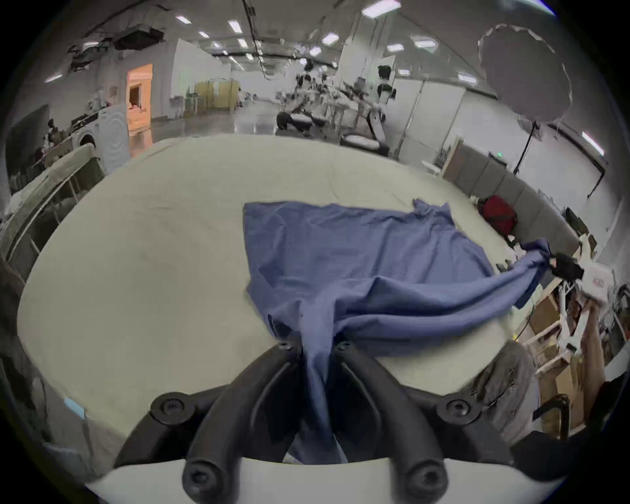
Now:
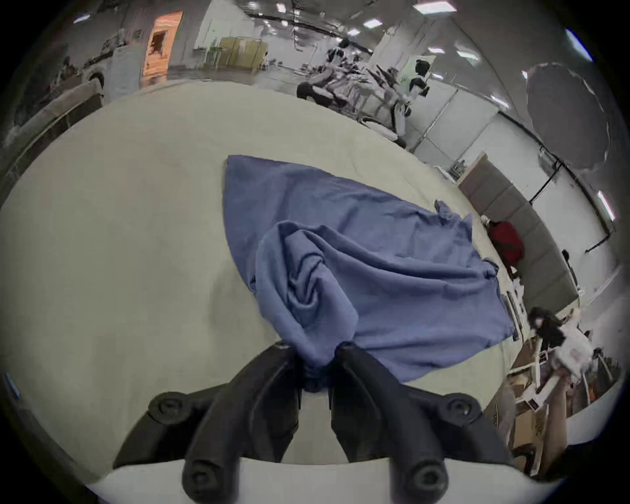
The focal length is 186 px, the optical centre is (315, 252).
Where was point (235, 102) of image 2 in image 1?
[227, 156]
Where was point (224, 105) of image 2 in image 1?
[220, 161]
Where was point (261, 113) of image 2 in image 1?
[252, 163]
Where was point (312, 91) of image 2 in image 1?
[290, 119]
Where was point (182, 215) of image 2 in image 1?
[221, 255]
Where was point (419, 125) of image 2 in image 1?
[397, 126]
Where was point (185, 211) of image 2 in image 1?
[222, 252]
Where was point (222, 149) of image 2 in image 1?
[232, 204]
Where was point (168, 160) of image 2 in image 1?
[196, 219]
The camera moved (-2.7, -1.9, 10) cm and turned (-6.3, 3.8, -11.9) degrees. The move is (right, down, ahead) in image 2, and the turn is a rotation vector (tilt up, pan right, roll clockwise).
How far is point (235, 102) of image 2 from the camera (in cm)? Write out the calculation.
Same point in image 1: (227, 156)
Lens distortion: too large to triangulate
Depth by eye ≈ 38.6 cm
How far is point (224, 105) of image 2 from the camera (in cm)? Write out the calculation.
Same point in image 1: (220, 161)
Lens distortion: too large to triangulate
Depth by eye ≈ 34.9 cm
